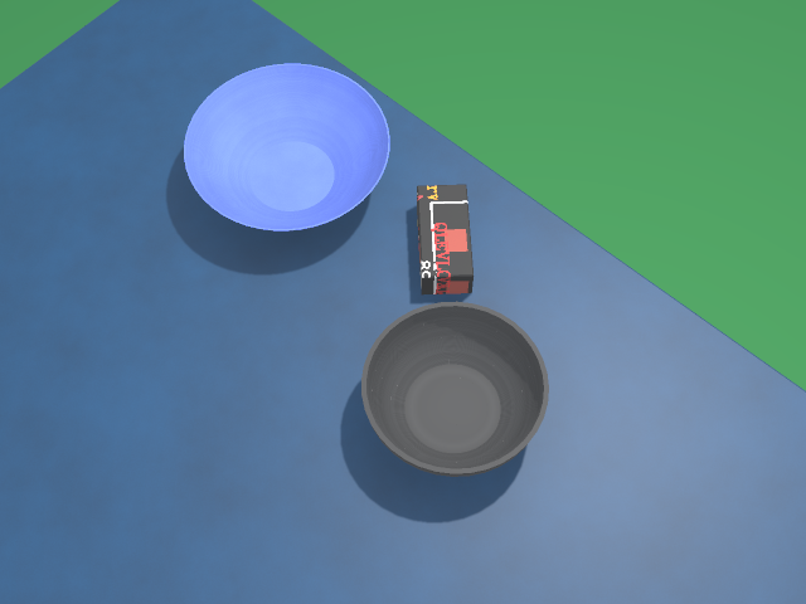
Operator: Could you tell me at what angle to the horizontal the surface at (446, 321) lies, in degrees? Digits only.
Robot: 68
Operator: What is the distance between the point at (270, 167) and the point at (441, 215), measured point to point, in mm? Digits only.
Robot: 131
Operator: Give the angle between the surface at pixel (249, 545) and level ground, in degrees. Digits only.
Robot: 0
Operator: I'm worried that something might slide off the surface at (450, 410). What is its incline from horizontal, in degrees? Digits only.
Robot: 0
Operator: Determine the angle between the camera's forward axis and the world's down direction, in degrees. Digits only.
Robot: 28
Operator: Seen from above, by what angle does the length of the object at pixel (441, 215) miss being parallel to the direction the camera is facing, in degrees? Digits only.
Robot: 2
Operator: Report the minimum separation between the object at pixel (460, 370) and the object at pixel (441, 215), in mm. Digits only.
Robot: 29
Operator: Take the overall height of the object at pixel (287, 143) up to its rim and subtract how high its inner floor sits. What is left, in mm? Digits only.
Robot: 37
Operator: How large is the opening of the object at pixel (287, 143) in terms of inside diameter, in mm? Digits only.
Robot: 134
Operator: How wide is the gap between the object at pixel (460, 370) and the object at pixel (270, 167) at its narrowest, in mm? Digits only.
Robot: 82
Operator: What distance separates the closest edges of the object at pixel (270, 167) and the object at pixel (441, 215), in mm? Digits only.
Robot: 26
